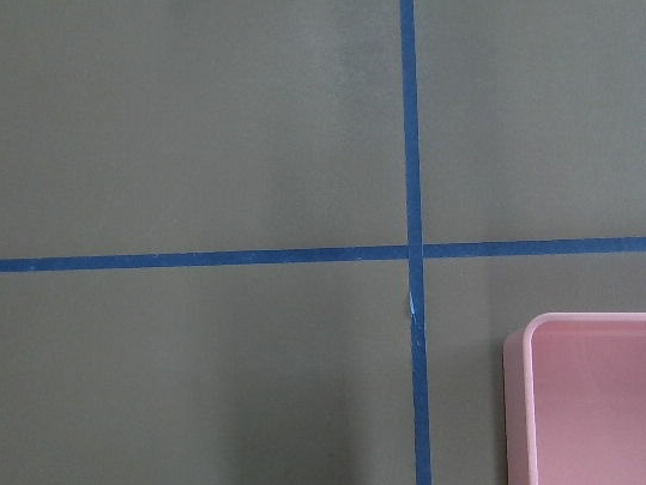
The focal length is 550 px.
How far does the point at 231,46 lie from the point of view of this shot?
around 17.1 inches
How far does the point at 257,244 lie from the point of view of this shot?
around 16.1 inches
How far does the point at 234,419 lie from the point of view of this shot?
around 15.4 inches
